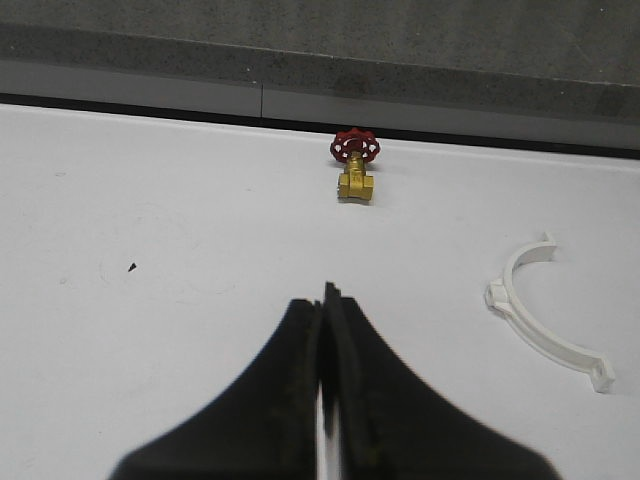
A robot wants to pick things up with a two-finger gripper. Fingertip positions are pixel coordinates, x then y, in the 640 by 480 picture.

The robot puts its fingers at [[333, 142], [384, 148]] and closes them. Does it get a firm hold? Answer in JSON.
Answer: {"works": false, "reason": "slips"}

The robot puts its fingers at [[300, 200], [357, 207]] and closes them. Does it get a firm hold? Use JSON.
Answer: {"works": false, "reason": "misses"}

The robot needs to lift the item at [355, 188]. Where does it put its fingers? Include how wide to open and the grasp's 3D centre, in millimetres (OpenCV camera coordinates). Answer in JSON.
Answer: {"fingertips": [[328, 178], [382, 186]], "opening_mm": 56, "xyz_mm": [36, -36, 506]}

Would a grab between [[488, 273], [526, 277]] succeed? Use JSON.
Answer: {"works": true}

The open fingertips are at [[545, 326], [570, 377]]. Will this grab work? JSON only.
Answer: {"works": true}

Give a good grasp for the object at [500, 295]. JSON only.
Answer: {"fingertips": [[466, 313], [538, 299]]}

